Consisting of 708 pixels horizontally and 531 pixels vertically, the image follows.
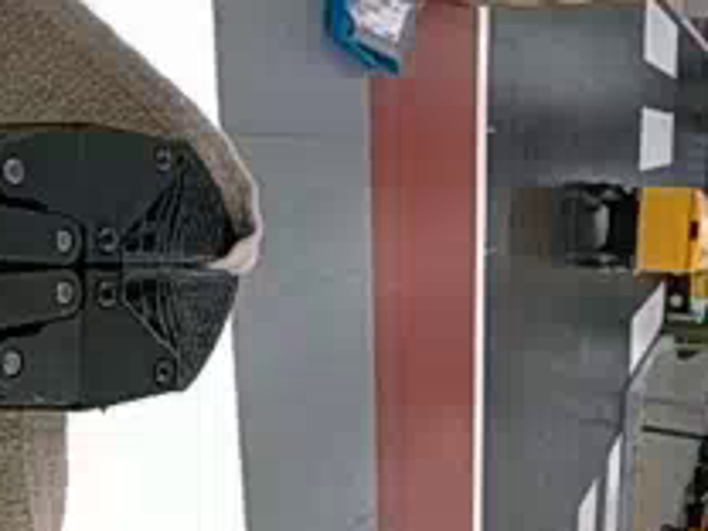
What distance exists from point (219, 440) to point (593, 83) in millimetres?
4490

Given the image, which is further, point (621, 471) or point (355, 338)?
point (621, 471)

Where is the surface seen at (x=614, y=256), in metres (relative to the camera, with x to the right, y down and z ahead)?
(1.679, -0.056, 4.564)

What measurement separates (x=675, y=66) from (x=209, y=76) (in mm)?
8051

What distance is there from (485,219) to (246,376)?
1.574 m

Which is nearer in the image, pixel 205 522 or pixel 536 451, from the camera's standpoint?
pixel 205 522

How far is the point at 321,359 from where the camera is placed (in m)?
2.108

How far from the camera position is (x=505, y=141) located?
3253 millimetres

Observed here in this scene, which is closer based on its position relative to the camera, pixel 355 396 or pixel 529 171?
pixel 355 396

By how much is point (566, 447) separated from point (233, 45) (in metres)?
3.640

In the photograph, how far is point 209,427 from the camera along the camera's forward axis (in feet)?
1.745

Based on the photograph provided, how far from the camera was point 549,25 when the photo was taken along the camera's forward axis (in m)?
3.666

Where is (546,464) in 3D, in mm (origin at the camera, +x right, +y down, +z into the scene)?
(1126, 1170, 4197)

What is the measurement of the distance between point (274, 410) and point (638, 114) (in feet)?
16.207

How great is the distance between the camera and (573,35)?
13.261ft

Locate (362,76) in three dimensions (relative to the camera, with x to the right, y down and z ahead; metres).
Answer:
(0.032, -0.553, 2.183)

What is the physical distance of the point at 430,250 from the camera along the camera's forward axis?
2664 millimetres

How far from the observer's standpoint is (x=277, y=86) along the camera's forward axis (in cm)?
185.2

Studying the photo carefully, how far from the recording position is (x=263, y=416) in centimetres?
191.2

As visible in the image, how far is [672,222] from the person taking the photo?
4250 millimetres

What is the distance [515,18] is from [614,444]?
398.4 centimetres

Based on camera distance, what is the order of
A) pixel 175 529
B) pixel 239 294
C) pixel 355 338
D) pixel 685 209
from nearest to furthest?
pixel 175 529
pixel 239 294
pixel 355 338
pixel 685 209

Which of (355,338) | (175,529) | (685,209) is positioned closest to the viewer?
(175,529)
